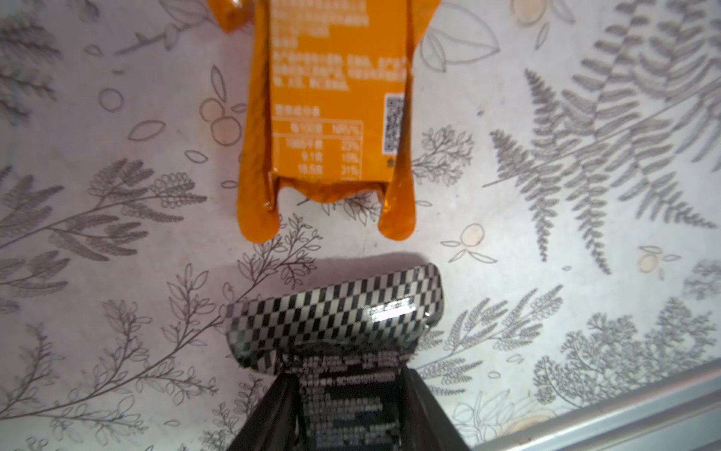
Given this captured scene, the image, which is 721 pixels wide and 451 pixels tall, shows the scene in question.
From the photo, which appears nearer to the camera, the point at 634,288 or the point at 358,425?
the point at 358,425

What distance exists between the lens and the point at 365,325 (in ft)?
0.261

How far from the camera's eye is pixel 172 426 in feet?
0.315

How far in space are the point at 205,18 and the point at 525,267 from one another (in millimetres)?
124

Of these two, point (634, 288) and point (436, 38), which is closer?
point (436, 38)

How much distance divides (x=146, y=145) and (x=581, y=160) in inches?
5.38

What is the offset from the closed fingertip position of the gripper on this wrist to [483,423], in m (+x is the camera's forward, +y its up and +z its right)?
(0.011, -0.024, 0.056)

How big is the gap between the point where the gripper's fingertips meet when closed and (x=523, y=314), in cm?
6.9

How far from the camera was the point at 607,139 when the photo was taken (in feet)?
0.271

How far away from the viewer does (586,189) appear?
8.6cm

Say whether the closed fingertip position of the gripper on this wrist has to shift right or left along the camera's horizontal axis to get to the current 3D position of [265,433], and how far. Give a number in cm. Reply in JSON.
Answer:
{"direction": "left", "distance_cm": 2.0}

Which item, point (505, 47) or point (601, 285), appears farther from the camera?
point (601, 285)

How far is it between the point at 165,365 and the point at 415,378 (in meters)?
0.088

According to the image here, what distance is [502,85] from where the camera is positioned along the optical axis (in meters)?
0.077

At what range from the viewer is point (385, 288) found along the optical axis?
0.265 ft

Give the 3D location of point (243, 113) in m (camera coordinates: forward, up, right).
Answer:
(0.073, 0.033, -0.031)

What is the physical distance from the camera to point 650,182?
0.087 meters

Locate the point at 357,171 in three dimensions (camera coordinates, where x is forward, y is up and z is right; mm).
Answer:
(63, 14, 2)

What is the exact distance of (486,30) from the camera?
7.3 centimetres

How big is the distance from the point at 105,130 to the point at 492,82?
114 mm

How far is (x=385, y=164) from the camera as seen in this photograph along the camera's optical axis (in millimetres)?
63

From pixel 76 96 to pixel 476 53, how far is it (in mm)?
114

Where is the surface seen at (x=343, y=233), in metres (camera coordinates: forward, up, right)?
(0.083, 0.000, -0.003)

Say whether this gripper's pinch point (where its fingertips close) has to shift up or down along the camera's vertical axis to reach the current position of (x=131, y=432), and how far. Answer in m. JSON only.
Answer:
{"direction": "down", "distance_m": 0.020}

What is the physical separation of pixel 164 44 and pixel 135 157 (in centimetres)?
3.1
